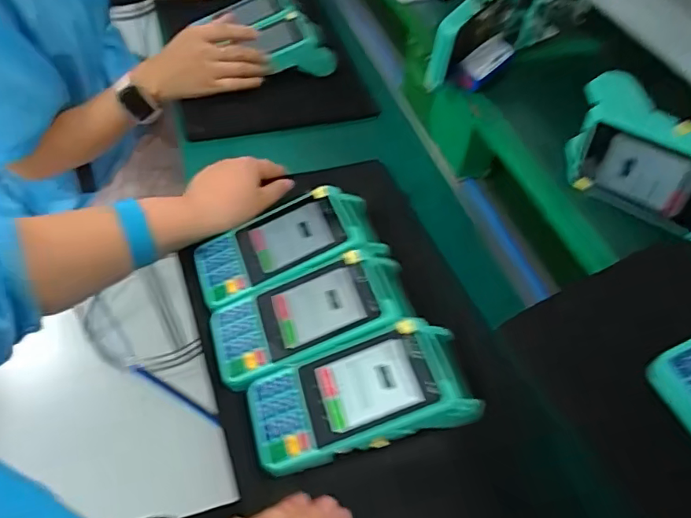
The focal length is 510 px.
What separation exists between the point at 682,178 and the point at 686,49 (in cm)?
66.5

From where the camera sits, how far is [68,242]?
0.413 metres

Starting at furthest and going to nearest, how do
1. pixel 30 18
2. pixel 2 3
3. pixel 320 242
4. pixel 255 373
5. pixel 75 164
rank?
pixel 75 164, pixel 30 18, pixel 2 3, pixel 320 242, pixel 255 373

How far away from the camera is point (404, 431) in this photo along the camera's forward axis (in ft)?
1.222

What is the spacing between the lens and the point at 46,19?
60.0 centimetres

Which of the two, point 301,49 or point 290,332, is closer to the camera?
point 290,332

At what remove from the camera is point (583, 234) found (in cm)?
46.8

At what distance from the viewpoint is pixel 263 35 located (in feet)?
2.272

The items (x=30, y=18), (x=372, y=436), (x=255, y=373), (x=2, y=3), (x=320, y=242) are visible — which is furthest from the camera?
(x=30, y=18)

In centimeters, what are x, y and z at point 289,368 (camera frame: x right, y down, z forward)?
(-4.4, 8.6, 40.3)

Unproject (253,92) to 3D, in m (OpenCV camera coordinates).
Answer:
(-0.118, -0.212, 0.652)

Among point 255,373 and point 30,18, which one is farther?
point 30,18

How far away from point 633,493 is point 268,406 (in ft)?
1.034

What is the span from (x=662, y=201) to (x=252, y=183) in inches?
14.28

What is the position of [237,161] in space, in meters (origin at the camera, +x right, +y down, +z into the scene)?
(-0.108, -0.097, 0.511)

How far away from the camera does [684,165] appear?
37.8 cm

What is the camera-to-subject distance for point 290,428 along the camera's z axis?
377 millimetres

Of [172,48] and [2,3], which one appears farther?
[172,48]

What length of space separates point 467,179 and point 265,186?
0.797ft

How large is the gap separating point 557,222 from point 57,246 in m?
0.432

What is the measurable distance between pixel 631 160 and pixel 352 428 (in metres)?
0.299

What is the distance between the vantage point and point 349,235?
1.482 feet

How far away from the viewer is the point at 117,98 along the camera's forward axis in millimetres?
643
